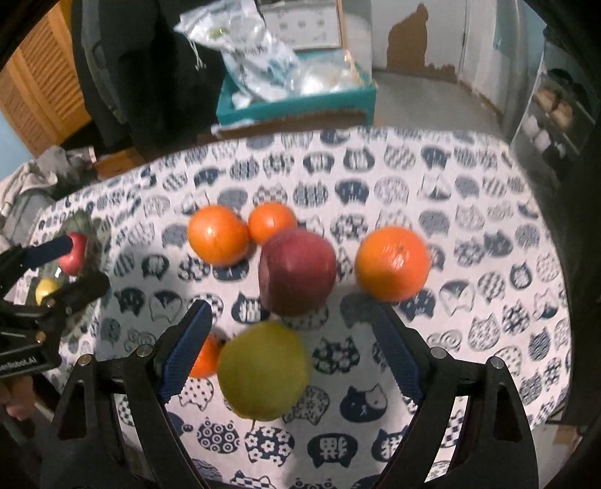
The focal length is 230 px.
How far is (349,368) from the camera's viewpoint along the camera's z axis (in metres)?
0.173

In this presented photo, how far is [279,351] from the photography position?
14.5cm

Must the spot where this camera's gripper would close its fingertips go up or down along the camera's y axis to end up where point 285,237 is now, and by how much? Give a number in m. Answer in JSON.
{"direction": "up", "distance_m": 0.041}

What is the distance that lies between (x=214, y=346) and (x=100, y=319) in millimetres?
182

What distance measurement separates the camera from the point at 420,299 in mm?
192

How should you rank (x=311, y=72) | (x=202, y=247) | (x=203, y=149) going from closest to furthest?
(x=202, y=247) < (x=203, y=149) < (x=311, y=72)

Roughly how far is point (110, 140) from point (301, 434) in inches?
34.03

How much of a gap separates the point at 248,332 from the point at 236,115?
0.431 meters

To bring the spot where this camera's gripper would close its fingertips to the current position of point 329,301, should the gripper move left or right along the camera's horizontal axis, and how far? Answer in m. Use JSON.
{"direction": "right", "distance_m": 0.036}

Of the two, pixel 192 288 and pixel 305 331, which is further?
pixel 192 288

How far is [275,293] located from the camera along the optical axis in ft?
0.557

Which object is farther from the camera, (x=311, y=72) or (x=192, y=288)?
(x=311, y=72)

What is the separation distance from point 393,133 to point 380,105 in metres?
0.924

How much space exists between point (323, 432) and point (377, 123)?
3.453ft

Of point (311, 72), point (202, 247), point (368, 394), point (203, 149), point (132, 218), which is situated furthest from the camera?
point (311, 72)

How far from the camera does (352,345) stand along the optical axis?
185 millimetres

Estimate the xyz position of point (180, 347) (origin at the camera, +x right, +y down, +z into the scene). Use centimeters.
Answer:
(-4.3, 4.0, 7.6)

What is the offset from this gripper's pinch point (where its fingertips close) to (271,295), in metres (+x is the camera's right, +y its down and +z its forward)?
(-0.016, 0.003, 0.044)

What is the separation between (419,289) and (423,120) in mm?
1058

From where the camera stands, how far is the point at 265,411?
0.397ft

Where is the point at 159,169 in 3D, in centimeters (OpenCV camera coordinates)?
(-20.7, -11.6, 31.0)

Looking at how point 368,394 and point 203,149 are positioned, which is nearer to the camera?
point 368,394

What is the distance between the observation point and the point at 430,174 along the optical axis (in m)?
0.244

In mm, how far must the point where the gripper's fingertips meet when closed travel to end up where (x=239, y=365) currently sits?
57

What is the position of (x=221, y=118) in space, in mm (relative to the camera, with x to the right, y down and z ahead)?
(-147, -264, 423)

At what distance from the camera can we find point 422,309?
0.615 feet

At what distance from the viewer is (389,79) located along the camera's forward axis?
1086mm
